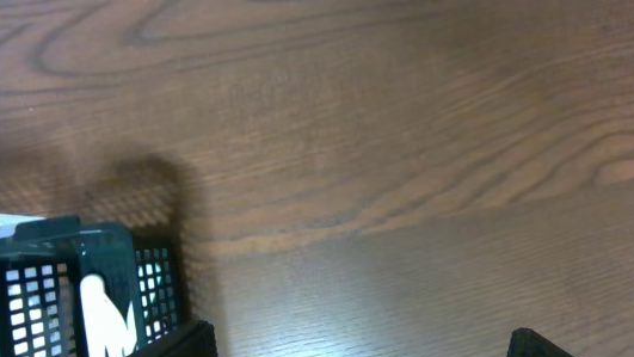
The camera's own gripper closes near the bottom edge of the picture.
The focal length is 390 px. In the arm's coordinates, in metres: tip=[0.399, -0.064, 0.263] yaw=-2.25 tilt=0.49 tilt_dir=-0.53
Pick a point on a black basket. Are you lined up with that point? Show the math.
Black basket: pixel (57, 250)
Going straight down, the gripper lands at: (381, 266)
Error right in the picture: about -0.299 m
Error up in the picture: about 0.012 m
Picture right, in the arm's axes = (cos(yaw), sin(yaw)) = (cos(-2.25), sin(-2.25)) = (-0.628, -0.778)
Picture up, in the arm's axes = (-sin(yaw), cos(yaw)) = (0.778, -0.628)
Move = error right * picture right + error up * picture up = -0.299 * (-0.628, -0.778) + 0.012 * (0.778, -0.628) = (0.197, 0.225) m
Goal = tip + move = (0.399, -0.064) + (0.197, 0.225) = (0.596, 0.161) m
Distance to move = sqrt(0.197^2 + 0.225^2) = 0.299 m
Lined up (within 0.02 m)? 0.299 >= 0.02, so no
